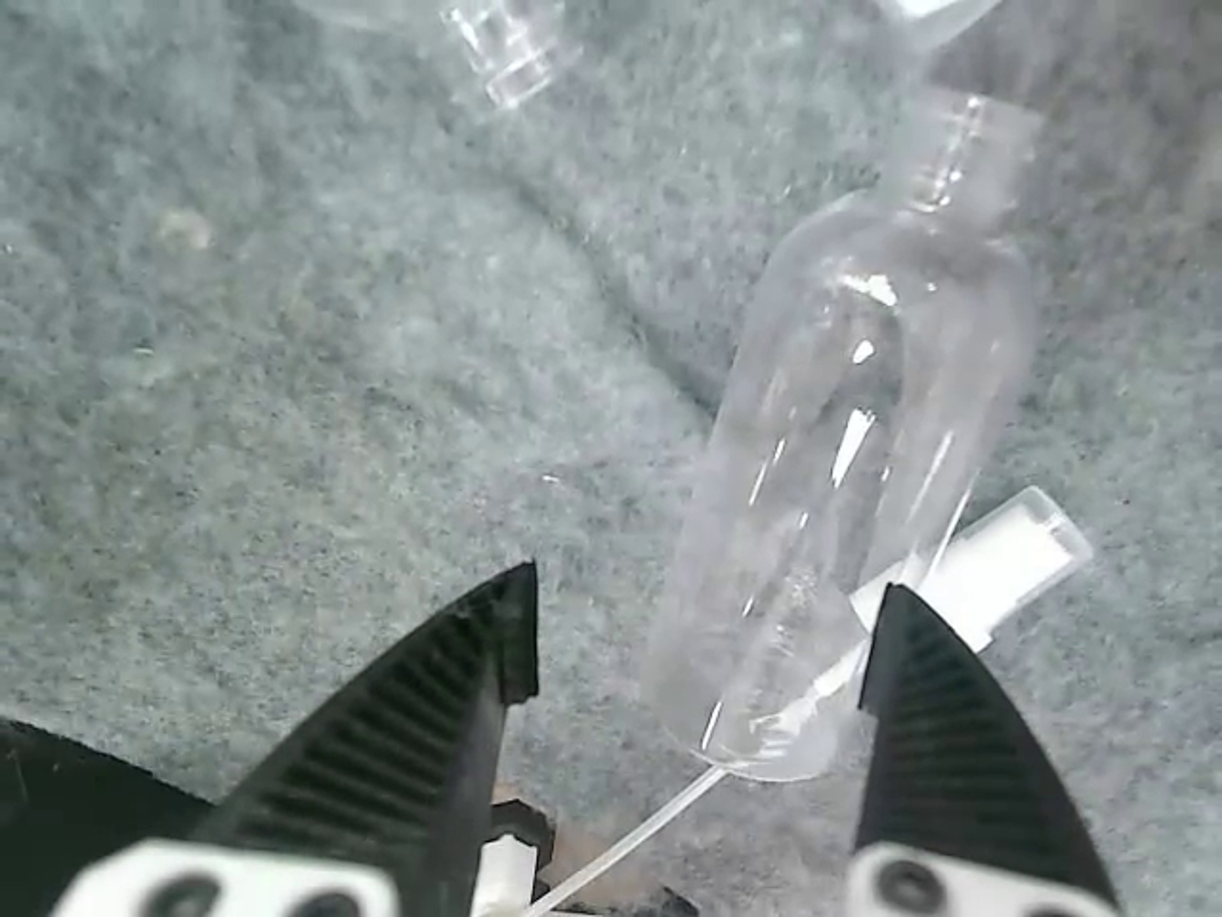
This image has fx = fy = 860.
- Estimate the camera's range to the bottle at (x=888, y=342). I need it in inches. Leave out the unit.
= 6.1
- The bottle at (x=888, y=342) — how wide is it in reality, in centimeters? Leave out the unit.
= 5.2
